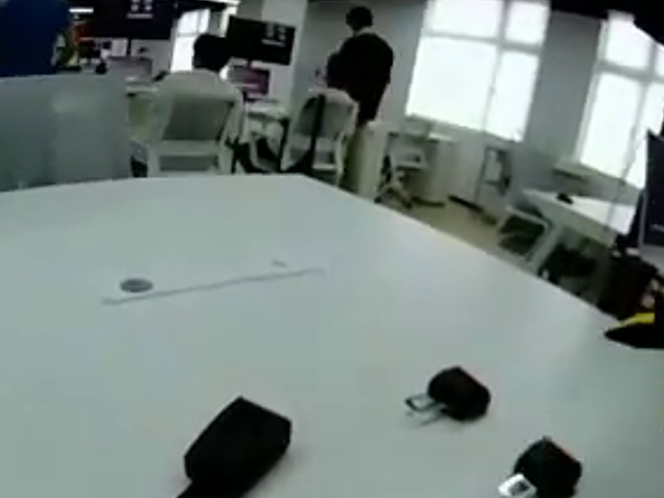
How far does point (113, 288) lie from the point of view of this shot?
55.2 centimetres
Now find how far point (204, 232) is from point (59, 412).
48.1 centimetres
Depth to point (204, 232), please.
79.2 centimetres
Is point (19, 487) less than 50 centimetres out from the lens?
yes
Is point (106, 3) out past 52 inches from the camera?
yes
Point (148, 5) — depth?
313.4 centimetres
